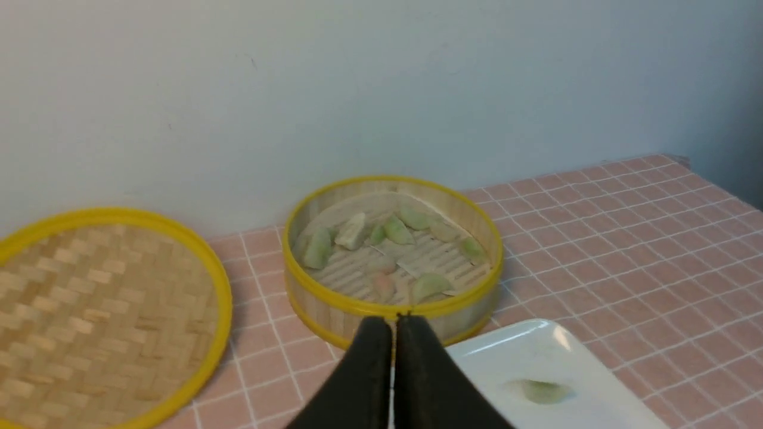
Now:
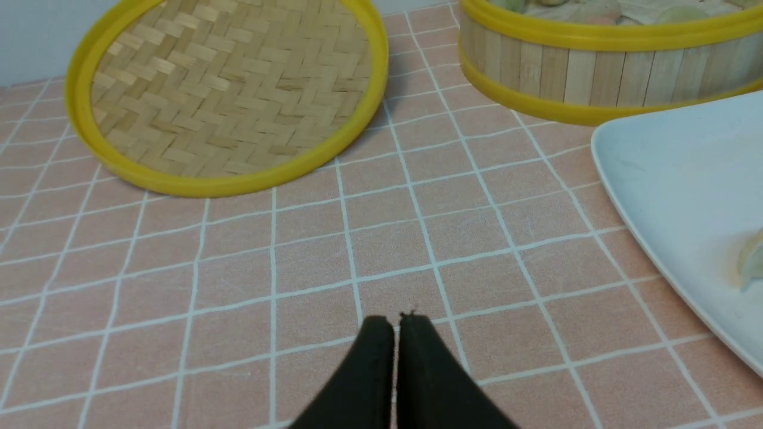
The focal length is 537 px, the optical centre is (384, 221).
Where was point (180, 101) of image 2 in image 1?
[48, 351]
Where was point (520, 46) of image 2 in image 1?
[328, 307]
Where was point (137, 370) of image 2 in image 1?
out of view
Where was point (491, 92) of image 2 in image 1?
[311, 327]
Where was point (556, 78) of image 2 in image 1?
[355, 330]
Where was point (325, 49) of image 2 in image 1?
[179, 293]
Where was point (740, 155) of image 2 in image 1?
hidden
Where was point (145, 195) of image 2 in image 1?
out of view
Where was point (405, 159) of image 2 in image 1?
[249, 397]
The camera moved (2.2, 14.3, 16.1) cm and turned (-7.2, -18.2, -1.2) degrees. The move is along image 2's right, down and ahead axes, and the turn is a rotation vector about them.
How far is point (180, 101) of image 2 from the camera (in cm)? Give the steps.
Same point in image 1: (48, 351)
Lens distortion: small
Without the rotation = (48, 351) rotated by (7.2, 18.2, 1.2) degrees = (254, 265)
Shift in y = 265 − 101 = 164 px
Pixels from centre = 265 − 221 = 44 px
Depth = (focal length × move down − pixels from centre × move ahead) / shift = (537 × 14.3 − 44 × 16.1) / 164 = (7679.1 − 708.4) / 164 = 6970.7 / 164 = 42.5 cm
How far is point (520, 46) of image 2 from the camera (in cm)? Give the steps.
Same point in image 1: (328, 307)
Lens distortion: small
Without the rotation = (328, 307) rotated by (7.2, 18.2, 1.2) degrees = (499, 240)
Shift in y = 240 − 46 = 194 px
Pixels from centre = 240 − 221 = 19 px
Depth = (focal length × move down − pixels from centre × move ahead) / shift = (537 × 14.3 − 19 × 16.1) / 194 = (7679.1 − 305.9) / 194 = 7373.2 / 194 = 38.0 cm
